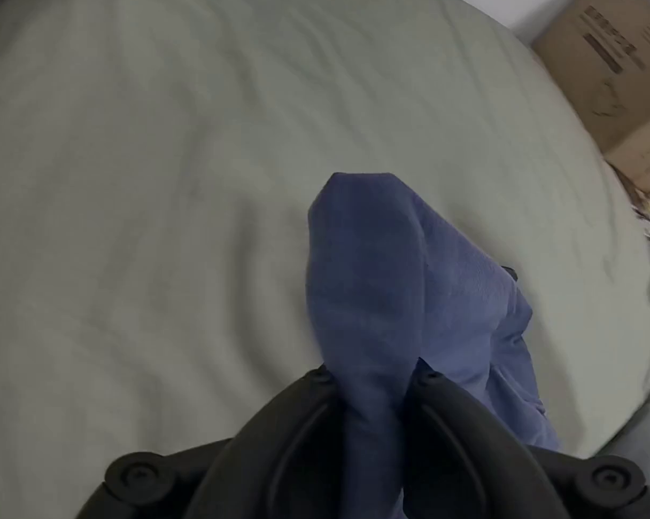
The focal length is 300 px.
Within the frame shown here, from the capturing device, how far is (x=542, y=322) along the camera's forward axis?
267 mm

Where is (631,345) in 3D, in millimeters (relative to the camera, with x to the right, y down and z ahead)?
(501, 168, 319)

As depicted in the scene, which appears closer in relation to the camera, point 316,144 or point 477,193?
point 316,144

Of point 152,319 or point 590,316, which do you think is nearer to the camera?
point 152,319

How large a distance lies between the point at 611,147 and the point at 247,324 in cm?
99.8

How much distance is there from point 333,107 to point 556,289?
33.1cm

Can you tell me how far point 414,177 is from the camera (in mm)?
275

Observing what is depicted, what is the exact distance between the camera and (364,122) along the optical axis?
281 mm

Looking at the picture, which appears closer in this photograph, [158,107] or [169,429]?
[169,429]

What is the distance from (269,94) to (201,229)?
14.9 cm

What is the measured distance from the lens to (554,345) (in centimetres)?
26.1

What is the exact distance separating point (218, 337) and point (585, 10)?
4.446ft

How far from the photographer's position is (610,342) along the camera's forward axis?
0.300 m

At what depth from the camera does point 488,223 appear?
28.9 cm

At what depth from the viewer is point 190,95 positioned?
0.230 metres

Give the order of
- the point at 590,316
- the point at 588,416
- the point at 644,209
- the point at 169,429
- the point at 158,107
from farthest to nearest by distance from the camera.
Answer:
the point at 644,209 → the point at 590,316 → the point at 588,416 → the point at 158,107 → the point at 169,429

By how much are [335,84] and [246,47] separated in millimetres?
109

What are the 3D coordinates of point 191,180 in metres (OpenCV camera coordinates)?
(-0.100, -0.055, 0.208)

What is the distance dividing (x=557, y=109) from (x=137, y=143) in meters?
0.869

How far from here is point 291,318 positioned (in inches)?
7.83

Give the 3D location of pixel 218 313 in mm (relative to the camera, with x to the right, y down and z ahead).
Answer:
(-68, 34, 186)

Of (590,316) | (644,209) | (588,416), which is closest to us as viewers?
(588,416)

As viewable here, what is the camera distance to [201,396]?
165 millimetres
